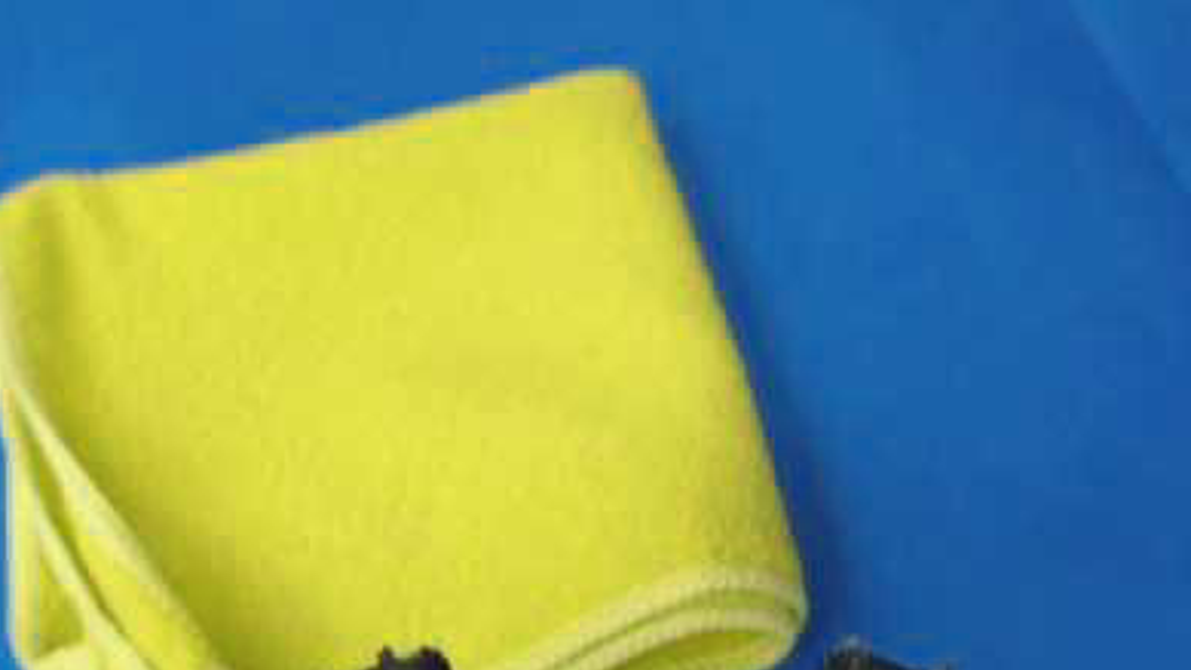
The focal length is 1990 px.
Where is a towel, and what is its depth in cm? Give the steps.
Position in the image: (371, 387)
Edges: (7, 508), (746, 364)
Span in pixels = sqrt((746 - 7)**2 + (508 - 364)**2) = 753 px
True span ~ 13.8 cm
Distance = focal length * true span / span in pixels = 1990 * 13.8 / 753 = 36.5 cm
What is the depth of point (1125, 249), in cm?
39.7
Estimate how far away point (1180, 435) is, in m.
0.371
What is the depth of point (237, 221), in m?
0.402
